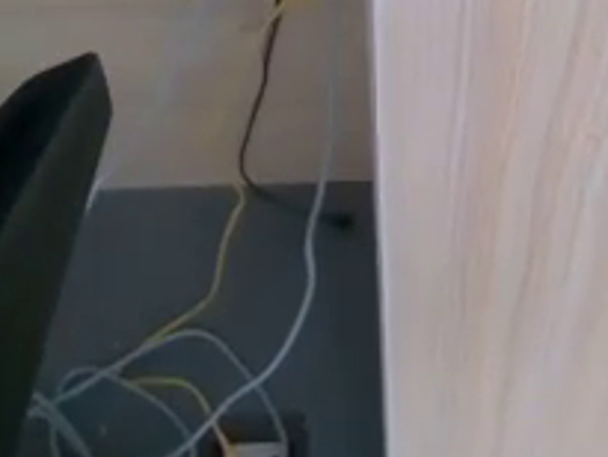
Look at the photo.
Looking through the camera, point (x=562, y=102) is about 482 millimeters away.
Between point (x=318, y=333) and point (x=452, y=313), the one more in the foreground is point (x=452, y=313).
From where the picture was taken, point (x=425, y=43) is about 451 millimeters away.
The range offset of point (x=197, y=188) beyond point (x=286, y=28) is 217 millimeters.
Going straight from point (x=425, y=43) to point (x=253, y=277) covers 781 millimeters.
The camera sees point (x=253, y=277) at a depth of 1210 millimeters.
